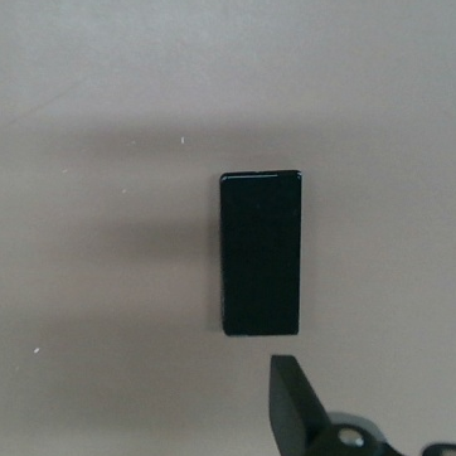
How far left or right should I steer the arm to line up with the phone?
right by 10cm

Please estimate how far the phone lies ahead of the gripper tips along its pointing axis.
28cm

